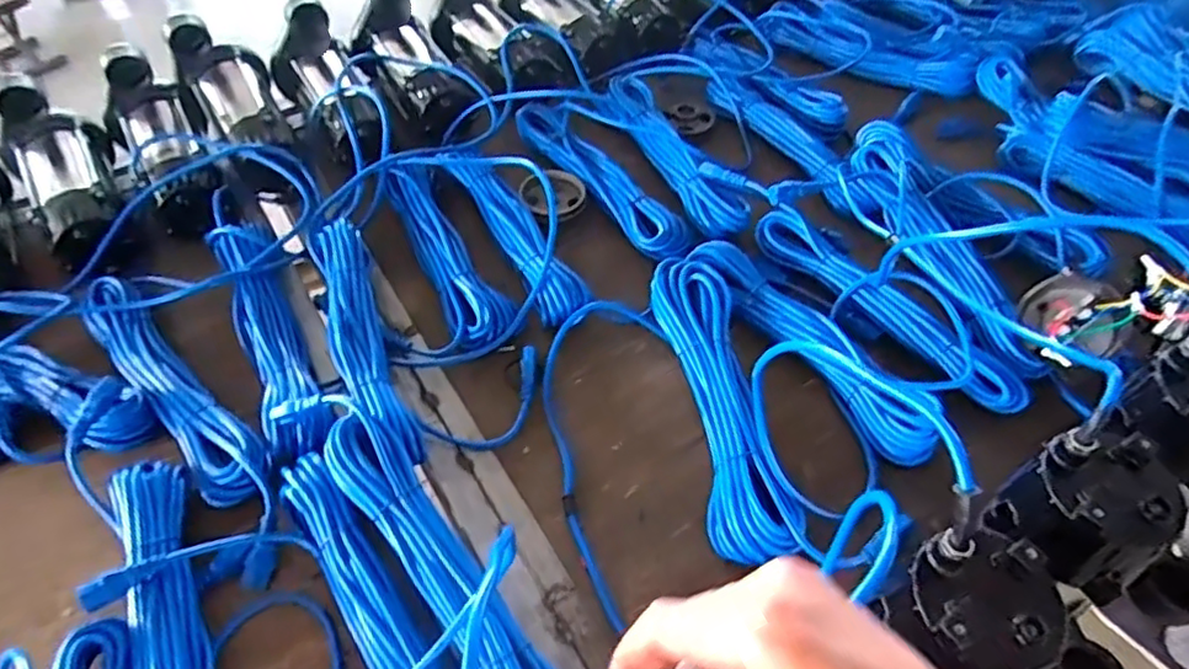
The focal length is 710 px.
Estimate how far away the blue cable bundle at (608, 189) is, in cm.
96.9
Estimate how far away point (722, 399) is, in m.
0.718
